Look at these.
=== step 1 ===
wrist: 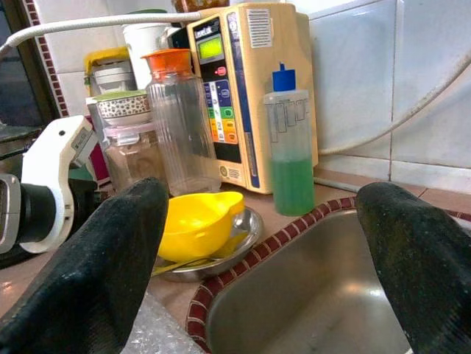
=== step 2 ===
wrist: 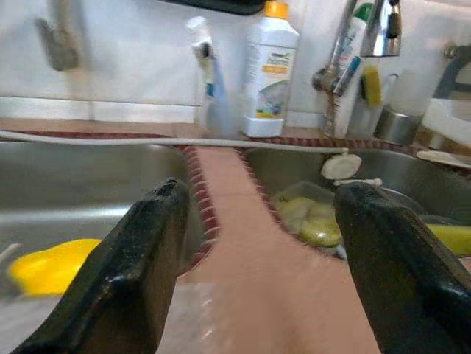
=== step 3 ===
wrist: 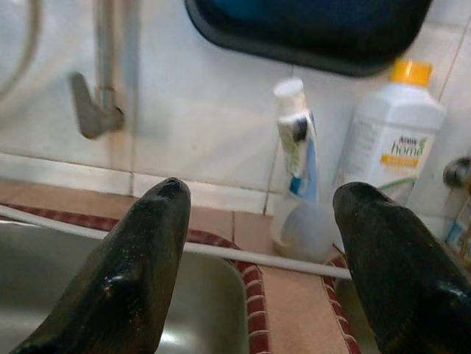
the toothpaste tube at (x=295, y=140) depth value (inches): 10.8
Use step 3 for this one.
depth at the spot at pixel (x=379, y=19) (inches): 12.2
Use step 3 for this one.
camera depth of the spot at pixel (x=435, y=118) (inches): 12.2
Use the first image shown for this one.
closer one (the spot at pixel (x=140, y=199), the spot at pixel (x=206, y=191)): spot at pixel (x=140, y=199)
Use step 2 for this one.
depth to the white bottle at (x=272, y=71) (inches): 20.1
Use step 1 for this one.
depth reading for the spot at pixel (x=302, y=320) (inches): 16.1
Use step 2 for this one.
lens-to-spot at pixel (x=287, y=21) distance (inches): 19.9
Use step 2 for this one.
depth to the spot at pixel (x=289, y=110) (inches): 25.0
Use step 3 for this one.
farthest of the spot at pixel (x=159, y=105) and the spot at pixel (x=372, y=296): spot at pixel (x=159, y=105)
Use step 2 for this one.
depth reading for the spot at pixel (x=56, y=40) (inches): 16.8
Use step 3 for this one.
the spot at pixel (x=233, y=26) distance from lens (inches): 12.6
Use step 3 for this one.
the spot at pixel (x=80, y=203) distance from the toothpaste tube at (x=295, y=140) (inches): 11.5
